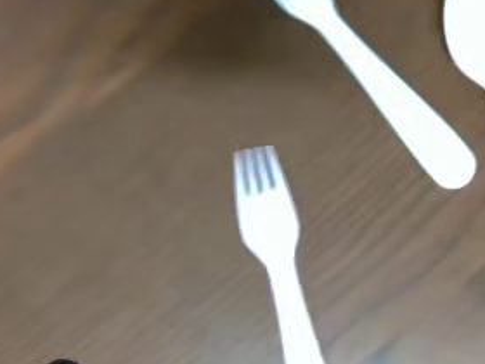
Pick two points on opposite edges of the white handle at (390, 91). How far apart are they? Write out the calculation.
Real span ≈ 10.4 cm
Opposite edges: (330, 19), (467, 183)
Span in pixels = √((467 − 330)² + (183 − 19)²) = 214 px
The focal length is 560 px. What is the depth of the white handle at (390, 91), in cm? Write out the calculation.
Distance = focal length × real span ÷ span in pixels = 560 × 10.4 ÷ 214 = 27.2 cm
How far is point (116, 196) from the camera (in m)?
0.276
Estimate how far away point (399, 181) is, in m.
0.273
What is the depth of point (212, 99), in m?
0.276
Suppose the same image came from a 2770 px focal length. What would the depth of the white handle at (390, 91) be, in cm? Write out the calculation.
Distance = focal length × real span ÷ span in pixels = 2770 × 10.4 ÷ 214 = 134.6 cm
